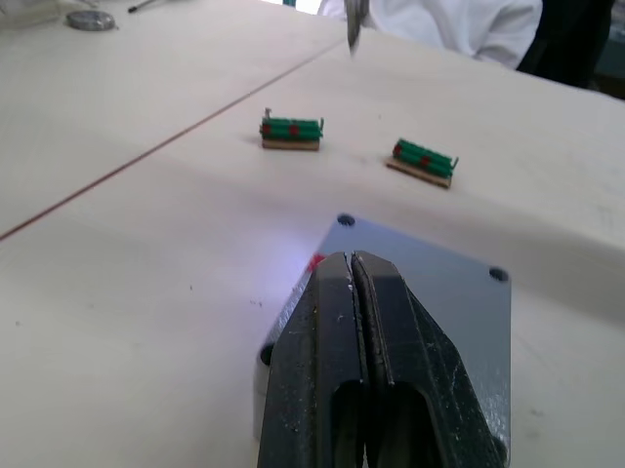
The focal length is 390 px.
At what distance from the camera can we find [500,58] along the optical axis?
34.01 inches

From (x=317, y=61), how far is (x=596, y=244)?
1.113 ft

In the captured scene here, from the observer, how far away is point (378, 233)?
156mm

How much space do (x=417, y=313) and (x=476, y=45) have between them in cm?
96.1

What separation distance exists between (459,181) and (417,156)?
40 millimetres

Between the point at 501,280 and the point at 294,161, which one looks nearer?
the point at 501,280

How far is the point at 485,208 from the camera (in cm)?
28.2

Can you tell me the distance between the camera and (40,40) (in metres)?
0.394

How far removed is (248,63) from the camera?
41.5 cm

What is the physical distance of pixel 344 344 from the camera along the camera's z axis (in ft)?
0.207

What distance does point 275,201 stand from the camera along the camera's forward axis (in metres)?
0.252

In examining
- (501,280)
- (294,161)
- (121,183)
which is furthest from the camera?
(294,161)

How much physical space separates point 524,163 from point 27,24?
1.682 ft

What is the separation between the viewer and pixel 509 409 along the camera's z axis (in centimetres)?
10.5

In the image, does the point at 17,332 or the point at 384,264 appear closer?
the point at 384,264

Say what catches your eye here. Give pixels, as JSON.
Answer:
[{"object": "lid", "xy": [430, 278]}]

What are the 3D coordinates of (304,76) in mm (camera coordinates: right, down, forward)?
(-8, -168, 409)

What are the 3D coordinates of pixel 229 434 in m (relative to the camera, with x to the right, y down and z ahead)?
(-0.031, 0.076, 0.144)
